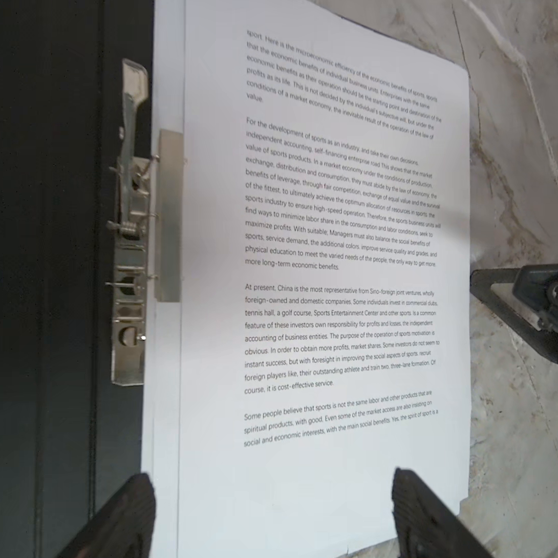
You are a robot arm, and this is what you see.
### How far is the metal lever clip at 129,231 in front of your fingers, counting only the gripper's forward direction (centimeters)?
9.3 centimeters

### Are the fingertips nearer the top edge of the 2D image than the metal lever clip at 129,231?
no

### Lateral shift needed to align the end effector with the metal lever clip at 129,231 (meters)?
0.064 meters to the left

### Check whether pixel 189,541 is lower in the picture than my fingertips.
yes

